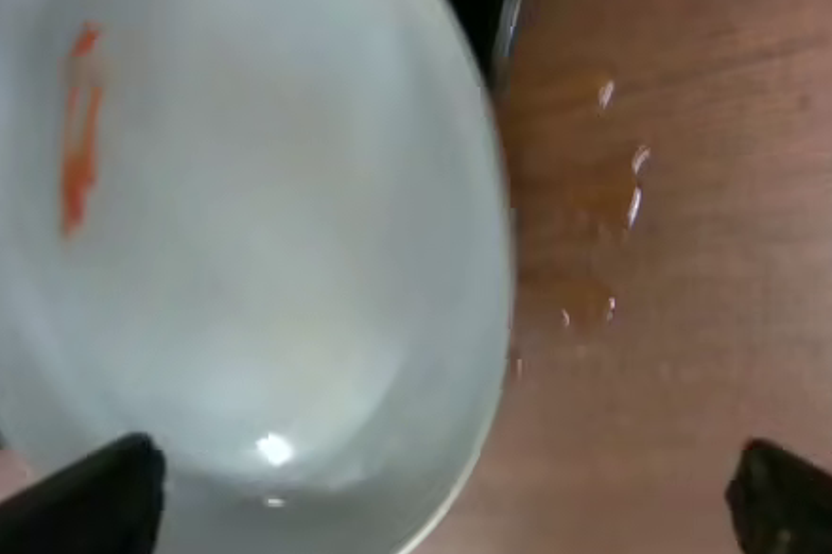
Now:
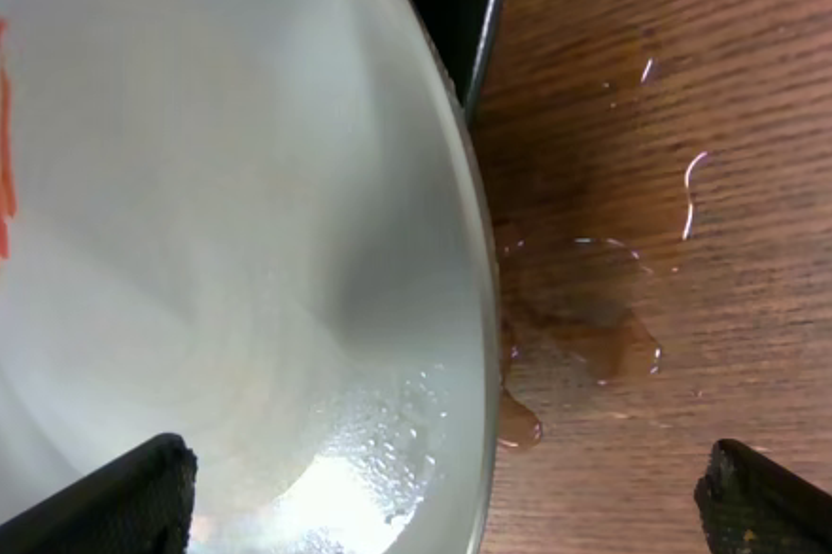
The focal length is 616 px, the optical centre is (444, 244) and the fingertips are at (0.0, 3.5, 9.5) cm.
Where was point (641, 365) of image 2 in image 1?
[599, 312]
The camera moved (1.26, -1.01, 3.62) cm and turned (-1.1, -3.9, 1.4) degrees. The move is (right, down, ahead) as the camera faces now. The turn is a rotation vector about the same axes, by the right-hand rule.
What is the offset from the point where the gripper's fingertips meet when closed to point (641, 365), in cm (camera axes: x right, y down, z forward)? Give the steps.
In image 1: (599, 312)
Lens distortion: small
Corrected for the turn = (599, 312) rotated by (1.1, 3.9, -1.4) degrees = (646, 297)
Parallax in y = 297 - 365 = -68 px
Pixels from centre = 297 - 244 = 53 px
Depth = (focal length · move down - pixels from centre · move ahead) / parallax = (616 · (-1.01) - 53 · 3.62) / (-68) = (-622.16 - 191.86) / (-68) = -814.02 / (-68) = 12.0 cm
Right of the camera = (x - centre x) · depth / focal length = (641 - 444) · 12.0 / 616 = 3.8 cm
Down from the camera = (y - centre y) · depth / focal length = (365 - 244) · 12.0 / 616 = 2.4 cm
From the fingertips = (right, down, depth) - fingertips = (3.8, 2.4, 12.0) - (0.0, 3.5, 9.5) = (3.8, -1.1, 2.5) cm
Would closing now pinch that exact spot? no
